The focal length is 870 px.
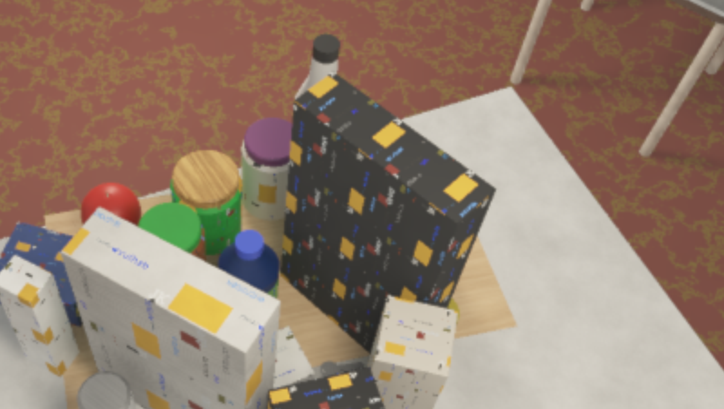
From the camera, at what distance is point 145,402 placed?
3.013ft

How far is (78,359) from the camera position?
3.157 ft

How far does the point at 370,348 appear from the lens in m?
1.00

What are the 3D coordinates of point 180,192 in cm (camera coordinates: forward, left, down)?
(98.2, 20.8, -1.4)

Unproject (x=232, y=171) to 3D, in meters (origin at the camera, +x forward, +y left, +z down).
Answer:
(1.007, 0.150, -0.039)

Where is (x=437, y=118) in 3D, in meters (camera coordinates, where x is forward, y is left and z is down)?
(1.245, -0.102, -0.118)

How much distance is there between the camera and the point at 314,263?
0.98 m

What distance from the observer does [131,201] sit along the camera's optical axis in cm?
102.9

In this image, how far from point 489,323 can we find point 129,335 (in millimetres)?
454

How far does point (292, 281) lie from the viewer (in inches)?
41.19

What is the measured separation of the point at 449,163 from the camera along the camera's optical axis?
0.79 metres

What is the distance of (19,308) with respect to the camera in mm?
834

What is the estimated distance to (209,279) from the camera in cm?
72.9

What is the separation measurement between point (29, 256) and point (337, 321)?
0.37 m
